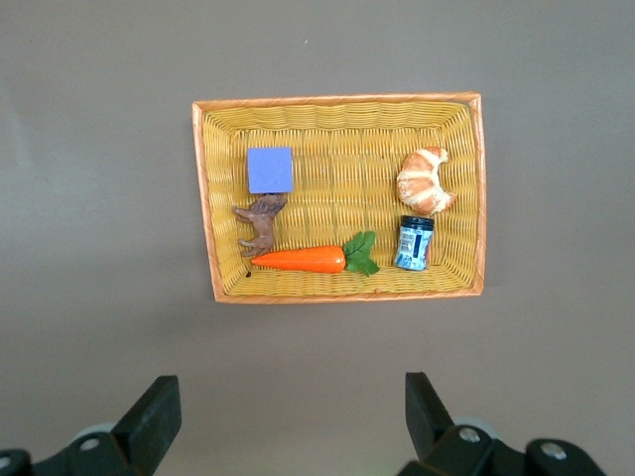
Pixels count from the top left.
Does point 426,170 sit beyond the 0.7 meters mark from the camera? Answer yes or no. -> No
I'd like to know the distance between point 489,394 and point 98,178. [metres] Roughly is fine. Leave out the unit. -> 0.73
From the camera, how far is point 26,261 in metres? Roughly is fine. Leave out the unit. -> 0.61
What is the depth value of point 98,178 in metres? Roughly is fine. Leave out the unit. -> 0.59
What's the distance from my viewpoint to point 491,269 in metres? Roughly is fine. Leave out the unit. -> 0.61
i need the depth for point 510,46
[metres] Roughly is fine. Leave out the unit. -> 0.56
